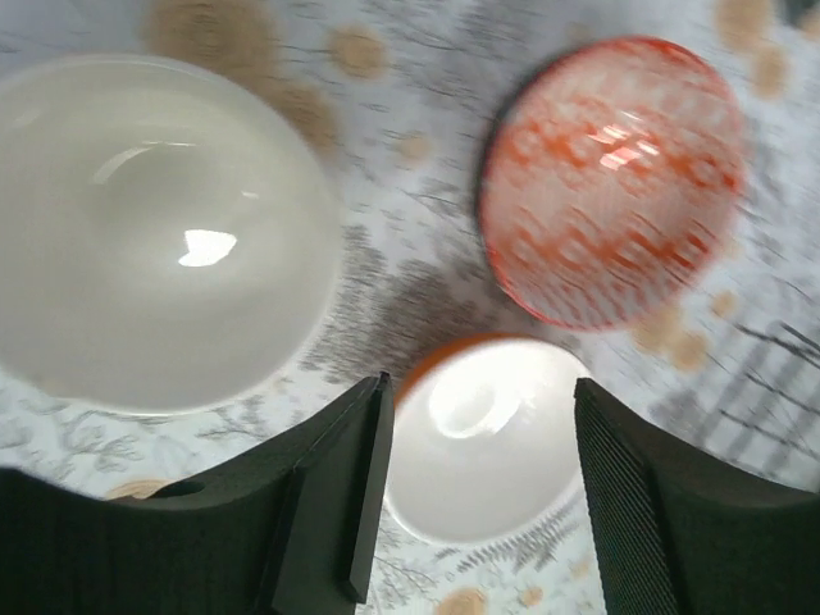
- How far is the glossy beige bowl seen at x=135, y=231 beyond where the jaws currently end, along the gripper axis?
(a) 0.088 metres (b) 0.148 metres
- a
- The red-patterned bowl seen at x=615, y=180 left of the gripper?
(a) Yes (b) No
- b
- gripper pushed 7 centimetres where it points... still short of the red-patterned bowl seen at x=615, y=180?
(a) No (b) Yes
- b
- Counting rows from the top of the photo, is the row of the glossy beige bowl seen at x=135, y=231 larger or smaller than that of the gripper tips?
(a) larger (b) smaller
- b
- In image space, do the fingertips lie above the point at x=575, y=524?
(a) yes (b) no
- a
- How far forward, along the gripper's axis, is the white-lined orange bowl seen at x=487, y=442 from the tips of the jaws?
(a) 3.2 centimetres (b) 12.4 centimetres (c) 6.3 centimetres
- c
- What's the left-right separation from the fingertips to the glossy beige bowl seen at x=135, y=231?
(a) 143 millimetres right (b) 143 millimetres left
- b
